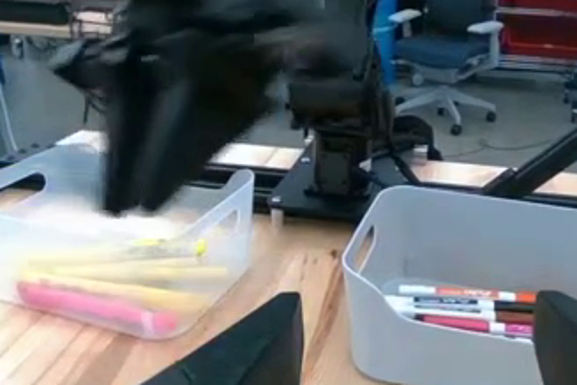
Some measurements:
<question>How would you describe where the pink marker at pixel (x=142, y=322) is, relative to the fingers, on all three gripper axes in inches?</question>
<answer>6.7 inches to the left / 5.7 inches down / 9.8 inches forward</answer>
